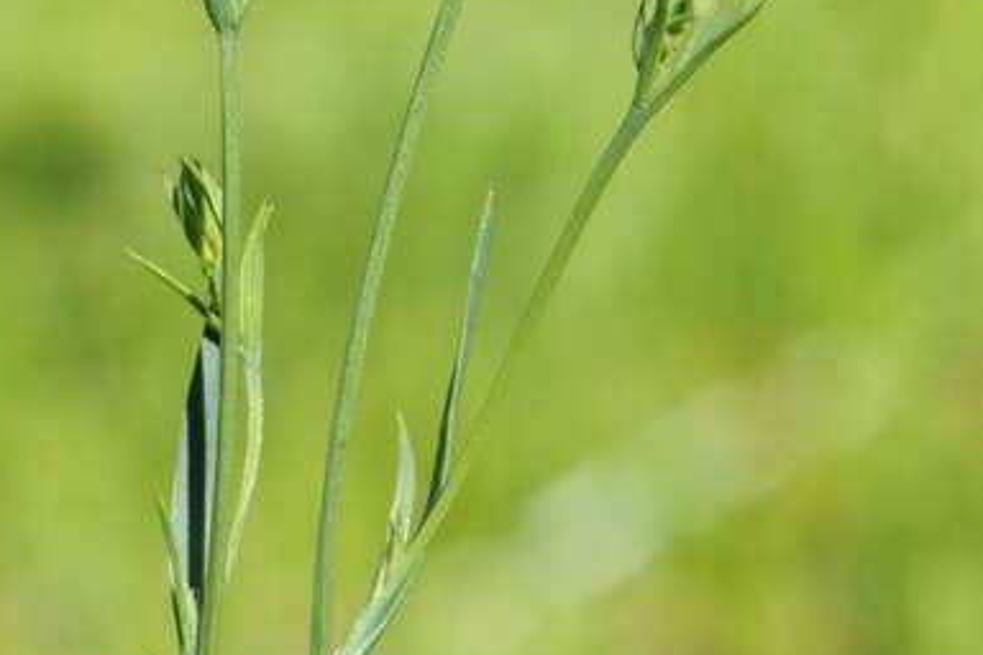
Estimate depth: the green plant stem at (375, 287).
Answer: 12.5 cm
How far is the green plant stem at (375, 287) from the narrow leaf at (252, 369)?
Answer: 0.8 cm
What is the distance between the camera and the narrow leaf at (252, 369)?
Answer: 13.2 cm
distance from camera to the spot at (661, 67)?
Answer: 13.0 cm
